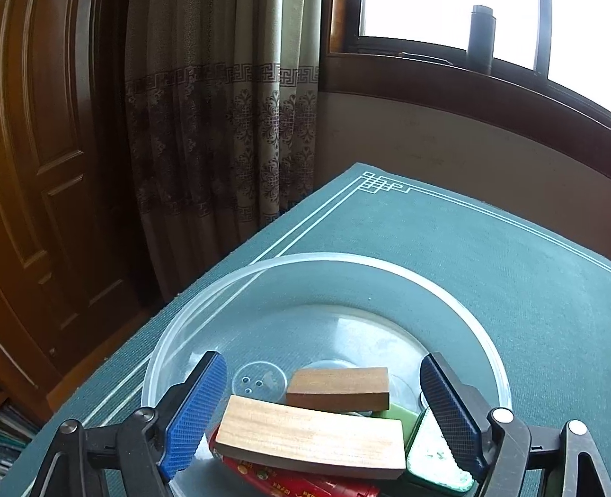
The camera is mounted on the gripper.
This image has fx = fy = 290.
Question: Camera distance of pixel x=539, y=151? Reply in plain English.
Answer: Looks like 46.7 cm.

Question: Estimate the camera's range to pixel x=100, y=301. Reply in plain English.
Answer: I'd say 94.6 cm.

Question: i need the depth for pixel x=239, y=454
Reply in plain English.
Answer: Maybe 10.4 cm.

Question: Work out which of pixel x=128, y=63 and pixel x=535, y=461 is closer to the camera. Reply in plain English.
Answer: Should be pixel x=535, y=461.

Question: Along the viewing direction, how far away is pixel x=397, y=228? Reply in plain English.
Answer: 33.7 cm or so.

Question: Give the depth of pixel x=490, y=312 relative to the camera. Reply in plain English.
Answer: Around 22.5 cm.

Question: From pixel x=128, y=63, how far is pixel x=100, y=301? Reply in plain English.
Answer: Looks like 87.4 cm.

